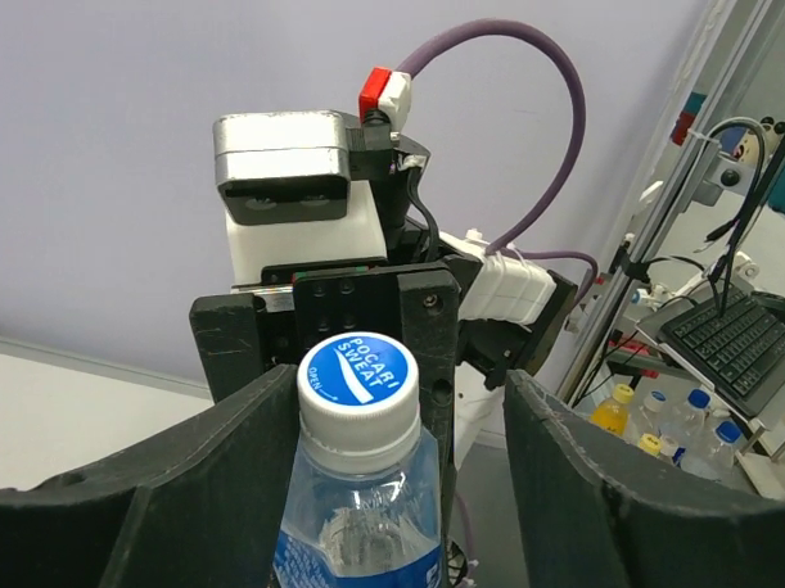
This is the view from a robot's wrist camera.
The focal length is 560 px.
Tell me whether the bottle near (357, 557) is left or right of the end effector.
left

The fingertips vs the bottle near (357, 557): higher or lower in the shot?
higher

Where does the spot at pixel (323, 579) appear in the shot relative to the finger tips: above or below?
below

